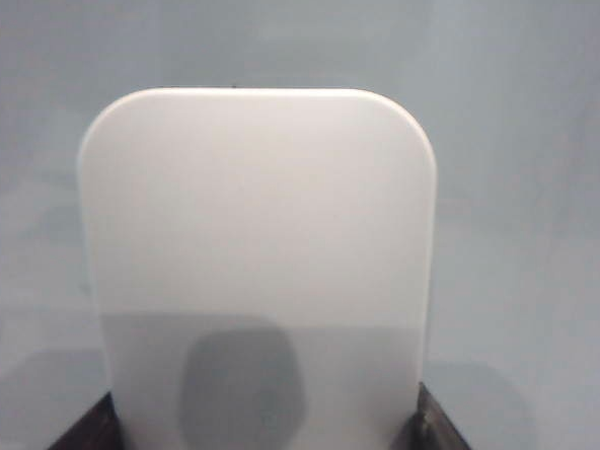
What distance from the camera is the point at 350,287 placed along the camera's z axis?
0.085 meters

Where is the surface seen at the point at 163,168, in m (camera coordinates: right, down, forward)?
(-0.023, -0.009, 0.078)

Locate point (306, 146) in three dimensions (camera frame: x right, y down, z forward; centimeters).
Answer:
(0.1, -1.3, 7.7)

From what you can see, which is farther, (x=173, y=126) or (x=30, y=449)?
(x=30, y=449)

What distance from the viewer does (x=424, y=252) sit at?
0.083 meters

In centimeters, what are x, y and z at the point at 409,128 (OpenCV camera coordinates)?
(1.9, -1.6, 7.7)

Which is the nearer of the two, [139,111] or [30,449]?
[139,111]

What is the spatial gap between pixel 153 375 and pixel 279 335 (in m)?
0.025

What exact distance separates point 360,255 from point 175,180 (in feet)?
0.114

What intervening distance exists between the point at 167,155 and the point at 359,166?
32mm

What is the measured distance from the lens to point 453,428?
0.280 ft

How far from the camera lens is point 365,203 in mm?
80

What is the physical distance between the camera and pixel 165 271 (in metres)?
0.083

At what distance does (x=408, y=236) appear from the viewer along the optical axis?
0.082 m

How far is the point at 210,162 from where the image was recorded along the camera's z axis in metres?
0.078

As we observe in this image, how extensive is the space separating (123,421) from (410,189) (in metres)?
0.070

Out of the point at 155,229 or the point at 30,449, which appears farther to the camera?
the point at 30,449

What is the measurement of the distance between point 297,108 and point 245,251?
1.04 inches

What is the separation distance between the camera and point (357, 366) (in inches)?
3.50

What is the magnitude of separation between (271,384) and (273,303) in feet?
0.055

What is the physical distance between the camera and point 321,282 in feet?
0.277
